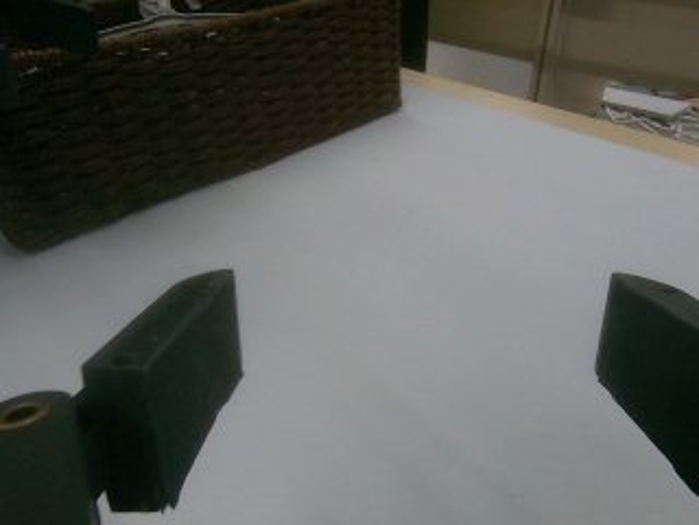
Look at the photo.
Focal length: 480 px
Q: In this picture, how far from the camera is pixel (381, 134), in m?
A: 0.467 m
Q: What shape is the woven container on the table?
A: It is a long rectangular box shape.
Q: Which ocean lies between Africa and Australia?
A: The Indian Ocean
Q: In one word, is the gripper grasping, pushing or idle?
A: Idle
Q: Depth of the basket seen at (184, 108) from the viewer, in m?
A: 0.369 m
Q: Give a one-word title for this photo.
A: Gripper
